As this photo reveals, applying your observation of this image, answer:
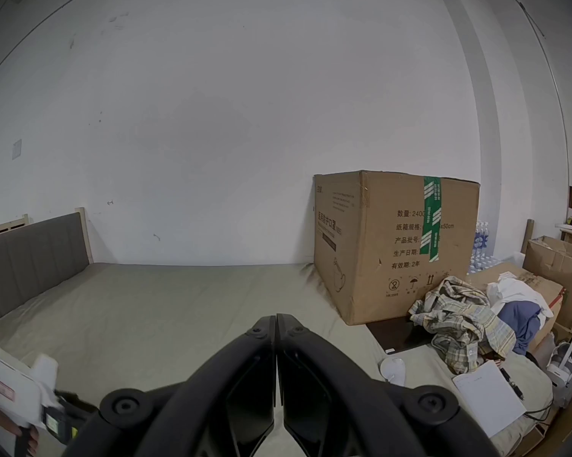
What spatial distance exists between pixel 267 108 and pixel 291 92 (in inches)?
6.44

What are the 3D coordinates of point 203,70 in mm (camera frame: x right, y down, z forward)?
(-464, -898, 948)

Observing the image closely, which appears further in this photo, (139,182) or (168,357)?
(139,182)

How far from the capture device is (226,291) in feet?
2.92

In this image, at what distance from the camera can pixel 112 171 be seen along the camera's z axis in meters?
1.02

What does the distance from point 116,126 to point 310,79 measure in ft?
3.97

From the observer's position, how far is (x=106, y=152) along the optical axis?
98.6cm

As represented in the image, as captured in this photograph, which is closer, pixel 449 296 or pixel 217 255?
pixel 449 296

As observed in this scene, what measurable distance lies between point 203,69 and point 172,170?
62.0 cm

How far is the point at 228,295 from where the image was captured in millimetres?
856

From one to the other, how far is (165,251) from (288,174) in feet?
2.80

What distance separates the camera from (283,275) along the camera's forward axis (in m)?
1.06

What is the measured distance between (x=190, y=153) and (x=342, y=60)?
1.04m

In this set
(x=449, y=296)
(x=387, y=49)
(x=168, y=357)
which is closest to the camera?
(x=168, y=357)

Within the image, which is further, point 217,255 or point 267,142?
point 217,255

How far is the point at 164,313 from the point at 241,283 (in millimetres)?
382

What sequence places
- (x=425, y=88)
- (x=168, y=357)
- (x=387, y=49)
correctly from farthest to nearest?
(x=425, y=88), (x=387, y=49), (x=168, y=357)

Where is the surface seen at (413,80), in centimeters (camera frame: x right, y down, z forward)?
(85.0, -97.0, 104.3)

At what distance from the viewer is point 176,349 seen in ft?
1.68

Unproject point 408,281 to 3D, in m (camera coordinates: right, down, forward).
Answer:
(0.410, 0.178, 0.639)

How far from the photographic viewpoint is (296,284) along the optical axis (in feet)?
3.19

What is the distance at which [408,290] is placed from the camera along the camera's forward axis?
0.65m

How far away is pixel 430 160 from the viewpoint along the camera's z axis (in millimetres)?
1174
